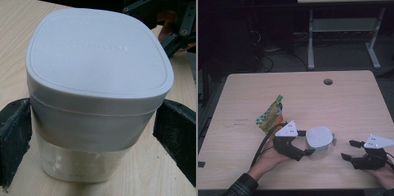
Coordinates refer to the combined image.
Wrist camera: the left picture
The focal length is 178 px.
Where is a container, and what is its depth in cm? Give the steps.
Location: (96, 82)
Endpoints: (29, 95), (166, 95)
Apparent size = 166 - 29 = 137 px
True size ≈ 6.4 cm
Depth = focal length · true size / apparent size = 178 · 6.4 / 137 = 8.3 cm
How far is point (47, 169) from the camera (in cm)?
14.7
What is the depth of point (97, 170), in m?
0.135
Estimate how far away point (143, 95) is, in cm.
8.0
